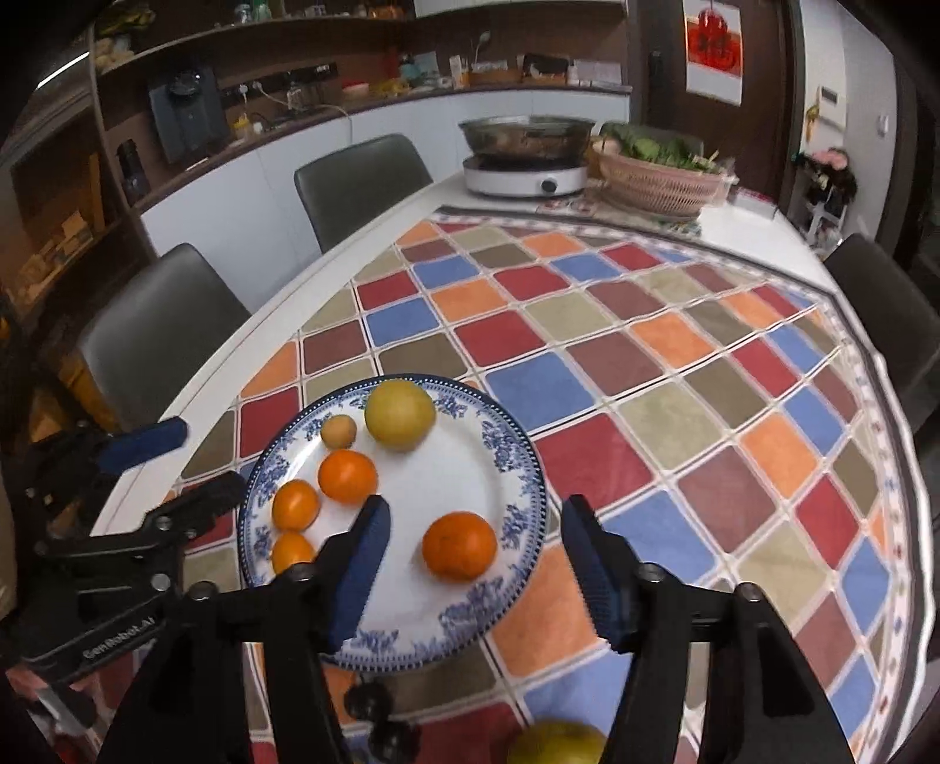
> Estimate the yellow-green fruit @ <399, 409>'s real width, not how big it looks in the image.
1) 4.7 cm
2) 7.6 cm
3) 12.3 cm
1
